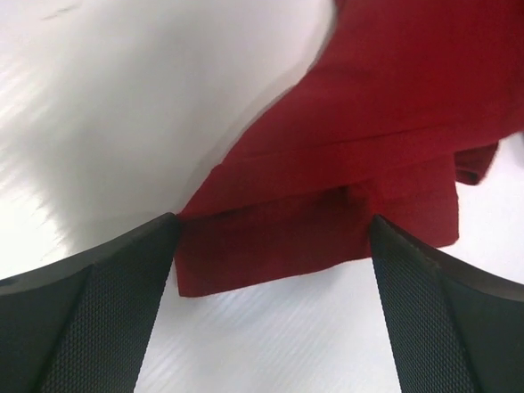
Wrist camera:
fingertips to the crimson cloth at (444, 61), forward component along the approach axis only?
0.083 m
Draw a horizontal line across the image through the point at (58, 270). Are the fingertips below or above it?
Above
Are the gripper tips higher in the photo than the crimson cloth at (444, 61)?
Nope
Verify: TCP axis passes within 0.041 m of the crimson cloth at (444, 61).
Nope
